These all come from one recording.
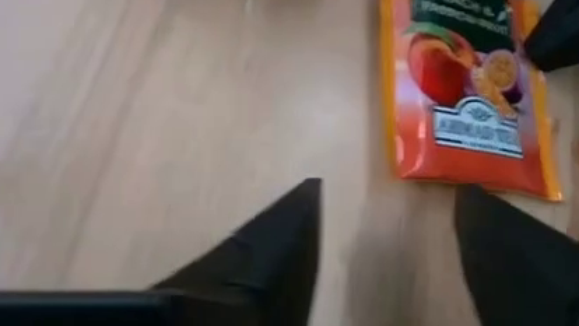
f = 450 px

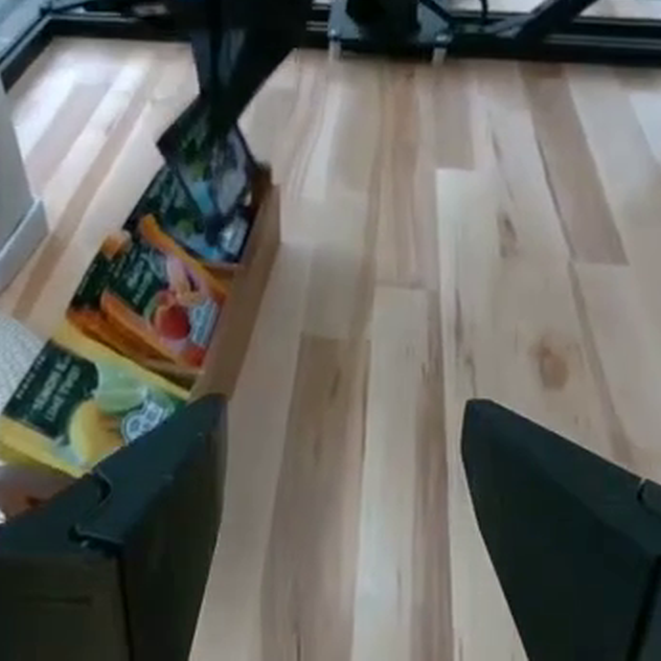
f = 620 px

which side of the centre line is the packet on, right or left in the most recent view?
left
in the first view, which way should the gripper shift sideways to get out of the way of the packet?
left
